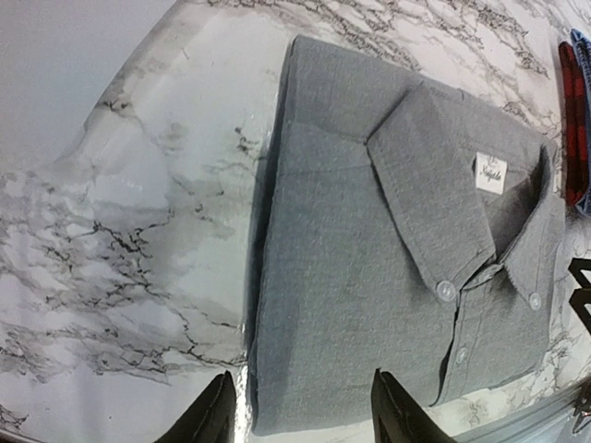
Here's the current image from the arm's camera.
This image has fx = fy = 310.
Input: Am I, at my fingertips, closer than 6 centimetres to the grey cloth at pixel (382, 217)? (Y/N)
Output: N.
